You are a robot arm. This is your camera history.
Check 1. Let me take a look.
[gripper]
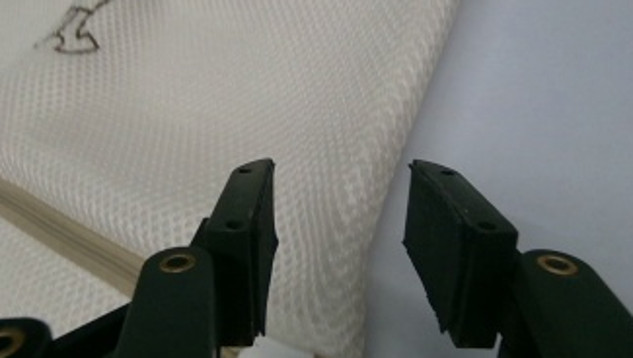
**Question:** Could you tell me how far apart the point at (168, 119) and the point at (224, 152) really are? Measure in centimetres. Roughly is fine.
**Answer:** ~4 centimeters

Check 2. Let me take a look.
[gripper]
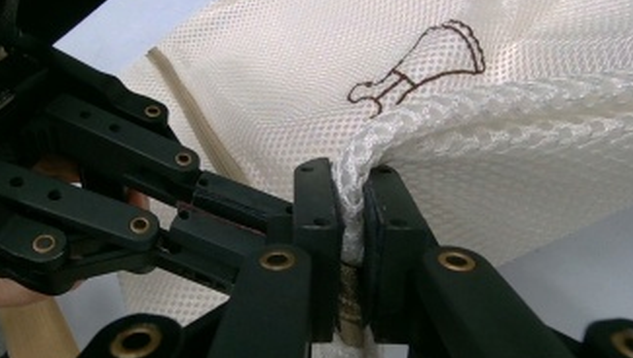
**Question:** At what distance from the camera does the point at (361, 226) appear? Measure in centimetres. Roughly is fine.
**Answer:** ~10 centimeters

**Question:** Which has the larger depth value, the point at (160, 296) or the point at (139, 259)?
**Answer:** the point at (160, 296)

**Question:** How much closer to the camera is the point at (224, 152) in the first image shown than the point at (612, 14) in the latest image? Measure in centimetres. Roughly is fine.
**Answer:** 3 centimeters

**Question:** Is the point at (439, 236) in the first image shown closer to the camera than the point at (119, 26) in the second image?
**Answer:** yes

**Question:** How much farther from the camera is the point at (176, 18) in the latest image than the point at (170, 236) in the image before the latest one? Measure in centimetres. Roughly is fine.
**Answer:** 22 centimeters

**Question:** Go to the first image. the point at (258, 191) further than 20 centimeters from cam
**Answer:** no

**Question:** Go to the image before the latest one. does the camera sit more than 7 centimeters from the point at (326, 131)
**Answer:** yes

